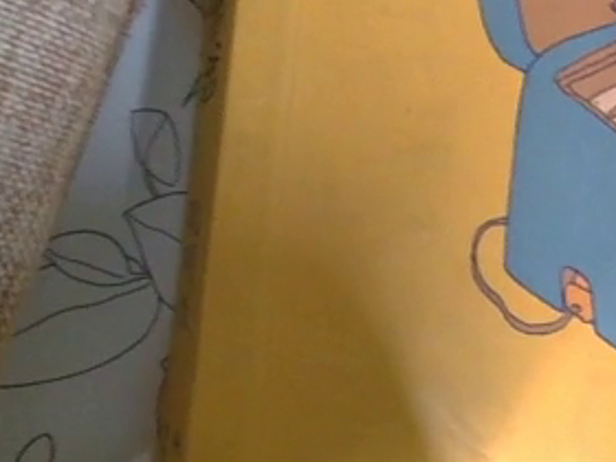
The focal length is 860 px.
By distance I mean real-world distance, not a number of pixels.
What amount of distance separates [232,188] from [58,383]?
3.1 cm

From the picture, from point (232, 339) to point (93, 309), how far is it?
1.8 cm

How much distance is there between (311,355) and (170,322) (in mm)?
19

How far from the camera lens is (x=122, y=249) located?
0.352 feet

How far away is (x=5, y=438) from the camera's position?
0.336 feet

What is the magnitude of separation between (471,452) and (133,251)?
0.164 ft

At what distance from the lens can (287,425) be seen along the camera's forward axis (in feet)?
0.334

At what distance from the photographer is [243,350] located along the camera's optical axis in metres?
0.100

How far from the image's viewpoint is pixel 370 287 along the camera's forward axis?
10.5 cm

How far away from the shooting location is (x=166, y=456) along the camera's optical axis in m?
0.107

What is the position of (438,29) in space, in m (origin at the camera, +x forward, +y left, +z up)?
(0.109, -0.017, 0.026)

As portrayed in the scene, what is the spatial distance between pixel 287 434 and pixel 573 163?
54mm

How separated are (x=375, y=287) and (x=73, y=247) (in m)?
0.037

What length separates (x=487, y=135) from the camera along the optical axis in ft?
0.366

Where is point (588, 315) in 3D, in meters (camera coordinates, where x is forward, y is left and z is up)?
(0.117, -0.039, -0.012)

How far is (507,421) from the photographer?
11.2cm

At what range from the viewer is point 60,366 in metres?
0.105

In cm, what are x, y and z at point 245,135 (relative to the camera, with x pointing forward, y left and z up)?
(10.1, 0.7, 1.1)
